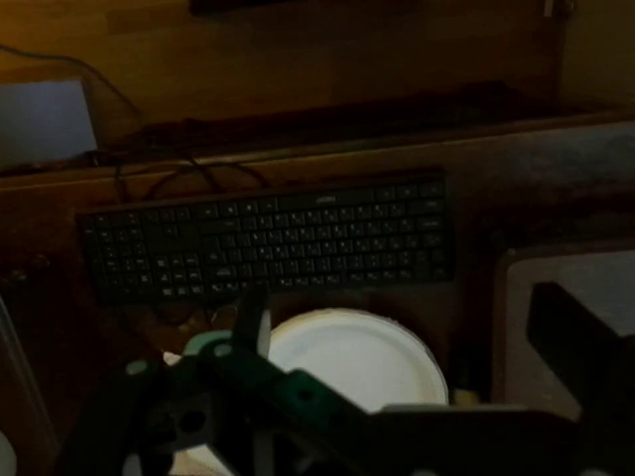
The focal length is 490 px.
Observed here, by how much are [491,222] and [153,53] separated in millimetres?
1222

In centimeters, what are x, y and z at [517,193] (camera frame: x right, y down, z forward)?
(22.2, -5.0, 54.4)

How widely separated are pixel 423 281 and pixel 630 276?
7.89 inches

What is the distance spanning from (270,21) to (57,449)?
3.836 ft

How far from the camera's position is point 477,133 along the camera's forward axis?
1.741 feet

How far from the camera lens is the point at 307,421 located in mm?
84

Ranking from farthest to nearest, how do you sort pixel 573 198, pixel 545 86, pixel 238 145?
pixel 545 86
pixel 238 145
pixel 573 198

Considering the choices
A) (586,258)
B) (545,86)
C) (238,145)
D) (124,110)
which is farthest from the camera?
(124,110)

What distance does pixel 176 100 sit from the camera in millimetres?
1456

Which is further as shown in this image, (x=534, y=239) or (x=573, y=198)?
(x=573, y=198)

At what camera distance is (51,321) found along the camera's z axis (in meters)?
0.603

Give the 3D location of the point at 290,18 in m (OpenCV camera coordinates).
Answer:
(-0.075, -0.609, 1.345)

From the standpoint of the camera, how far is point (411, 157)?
0.541 meters

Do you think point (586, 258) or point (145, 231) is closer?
point (586, 258)

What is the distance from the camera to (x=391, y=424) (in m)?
0.085

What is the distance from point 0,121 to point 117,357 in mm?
772

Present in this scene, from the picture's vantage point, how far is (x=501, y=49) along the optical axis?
1.319m

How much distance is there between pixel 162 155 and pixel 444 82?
0.997m

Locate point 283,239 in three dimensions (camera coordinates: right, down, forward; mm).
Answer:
(-40, 2, 561)

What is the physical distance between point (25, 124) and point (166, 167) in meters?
0.850

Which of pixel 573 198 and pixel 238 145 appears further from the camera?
pixel 238 145

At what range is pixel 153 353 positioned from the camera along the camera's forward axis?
0.666 metres

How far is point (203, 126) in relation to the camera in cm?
143.8
